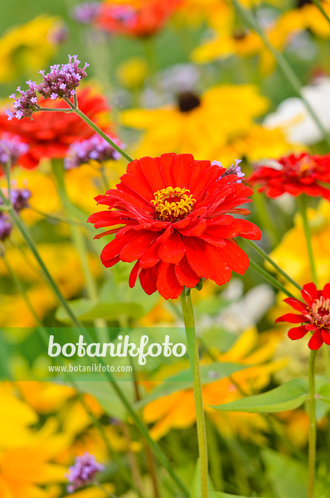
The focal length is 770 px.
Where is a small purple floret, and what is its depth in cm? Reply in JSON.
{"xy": [90, 151], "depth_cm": 46.2}
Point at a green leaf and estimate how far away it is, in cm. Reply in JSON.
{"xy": [187, 380], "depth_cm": 44.5}
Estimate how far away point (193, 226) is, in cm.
34.0
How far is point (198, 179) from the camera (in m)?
0.368
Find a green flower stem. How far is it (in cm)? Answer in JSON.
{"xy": [81, 251], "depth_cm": 54.3}
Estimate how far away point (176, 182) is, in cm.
37.2
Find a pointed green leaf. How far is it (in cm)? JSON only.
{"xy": [271, 399], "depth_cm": 37.4}
